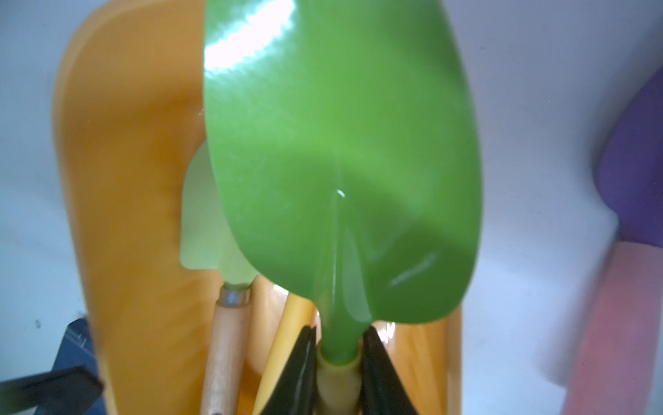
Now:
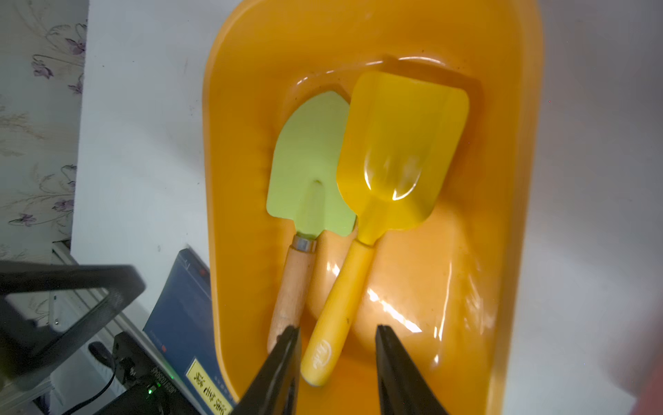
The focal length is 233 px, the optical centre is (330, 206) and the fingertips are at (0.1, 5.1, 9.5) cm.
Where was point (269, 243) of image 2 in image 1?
[191, 301]
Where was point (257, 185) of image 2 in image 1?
[166, 234]
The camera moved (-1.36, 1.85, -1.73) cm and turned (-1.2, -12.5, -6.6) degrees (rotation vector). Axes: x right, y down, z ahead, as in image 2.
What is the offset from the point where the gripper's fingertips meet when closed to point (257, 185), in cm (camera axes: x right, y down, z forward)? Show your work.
In image 1: (166, 234)
Lens distortion: small, but non-square pixels can throw off triangulation
Depth ≈ 17.7 cm
Right of the camera = (x - centre x) × depth / focal length = (257 - 330) × 17.7 / 233 = -5.5 cm
Down from the camera = (y - centre y) × depth / focal length = (185 - 206) × 17.7 / 233 = -1.6 cm
From the fingertips = (right, down, depth) - fingertips = (-5.5, -1.6, 17.7) - (0.1, 5.1, 9.5) = (-5.6, -6.7, 8.2) cm
Between the fingers? no
